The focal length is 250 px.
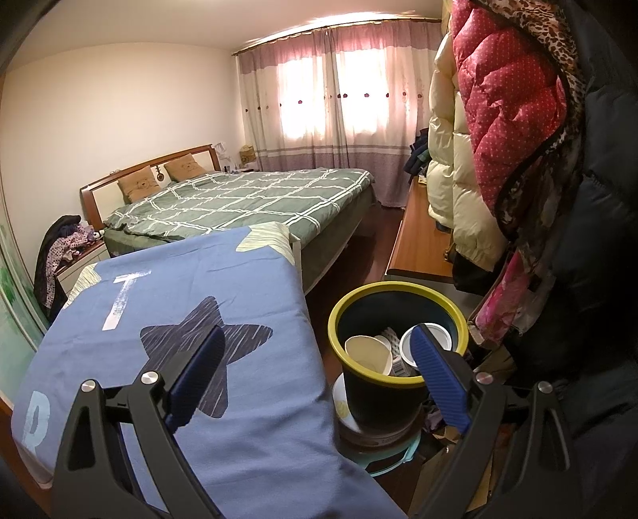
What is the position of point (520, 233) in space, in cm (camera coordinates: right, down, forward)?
(27.8, -3.8, 24.5)

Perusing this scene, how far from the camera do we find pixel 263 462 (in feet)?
0.548

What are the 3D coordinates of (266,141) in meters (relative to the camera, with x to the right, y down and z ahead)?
(-0.745, -1.799, 3.333)

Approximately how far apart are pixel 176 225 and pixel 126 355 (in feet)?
4.206

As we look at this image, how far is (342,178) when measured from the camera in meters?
1.988

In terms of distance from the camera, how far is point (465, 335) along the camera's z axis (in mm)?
327

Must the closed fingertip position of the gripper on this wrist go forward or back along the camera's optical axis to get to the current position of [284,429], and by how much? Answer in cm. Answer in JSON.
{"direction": "forward", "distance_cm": 7.0}

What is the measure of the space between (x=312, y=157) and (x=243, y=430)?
3400mm

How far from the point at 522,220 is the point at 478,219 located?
8.2 centimetres

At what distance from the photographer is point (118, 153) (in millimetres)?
1807

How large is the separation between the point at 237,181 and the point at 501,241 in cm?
259.2

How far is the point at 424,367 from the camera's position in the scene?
0.095 m

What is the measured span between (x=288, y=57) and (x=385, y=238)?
9.363ft

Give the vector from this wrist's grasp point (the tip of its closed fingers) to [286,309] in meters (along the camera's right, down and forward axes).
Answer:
(-0.046, 0.036, 0.234)

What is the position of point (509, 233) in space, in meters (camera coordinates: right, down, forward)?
(0.283, -0.041, 0.275)

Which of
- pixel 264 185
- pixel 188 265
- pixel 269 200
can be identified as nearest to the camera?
pixel 188 265

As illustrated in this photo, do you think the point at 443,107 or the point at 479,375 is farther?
the point at 443,107

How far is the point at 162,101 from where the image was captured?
6.863 feet

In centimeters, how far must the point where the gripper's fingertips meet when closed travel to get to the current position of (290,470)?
15.6

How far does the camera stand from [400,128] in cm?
252.4

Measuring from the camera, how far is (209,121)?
2835mm

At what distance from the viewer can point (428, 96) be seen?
7.353ft

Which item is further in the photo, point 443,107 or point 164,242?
point 164,242

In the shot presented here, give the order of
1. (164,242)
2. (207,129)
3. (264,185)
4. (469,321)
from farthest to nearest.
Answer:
(207,129) → (264,185) → (164,242) → (469,321)

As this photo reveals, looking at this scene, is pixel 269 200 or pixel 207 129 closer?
pixel 269 200

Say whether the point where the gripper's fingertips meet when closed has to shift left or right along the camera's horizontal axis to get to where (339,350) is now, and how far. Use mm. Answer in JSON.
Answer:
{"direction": "right", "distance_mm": 33}

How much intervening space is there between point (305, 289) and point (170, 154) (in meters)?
2.580
